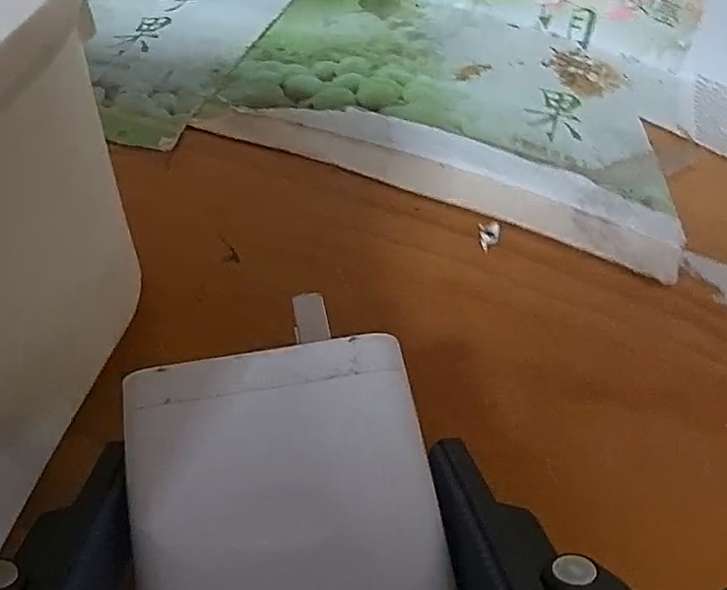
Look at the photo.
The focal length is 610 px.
How far into the scene is the table at (x=624, y=488), counting from the camera? Answer in a sentence.
The table at (x=624, y=488) is at a depth of 125 mm.

Which one is more in the foreground, the spot at (x=114, y=449) or the spot at (x=237, y=305)? Answer in a sentence.
Between the spot at (x=114, y=449) and the spot at (x=237, y=305), the one that comes first in depth is the spot at (x=114, y=449).

i need the depth for the spot at (x=608, y=46)
Answer in a sentence.
The camera sees the spot at (x=608, y=46) at a depth of 203 mm.

